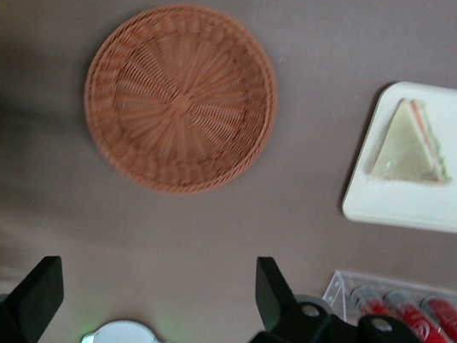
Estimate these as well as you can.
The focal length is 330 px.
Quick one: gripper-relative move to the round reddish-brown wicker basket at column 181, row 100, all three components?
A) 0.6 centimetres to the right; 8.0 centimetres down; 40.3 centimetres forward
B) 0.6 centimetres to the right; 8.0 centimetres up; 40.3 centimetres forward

B) 0.6 centimetres to the right; 8.0 centimetres up; 40.3 centimetres forward

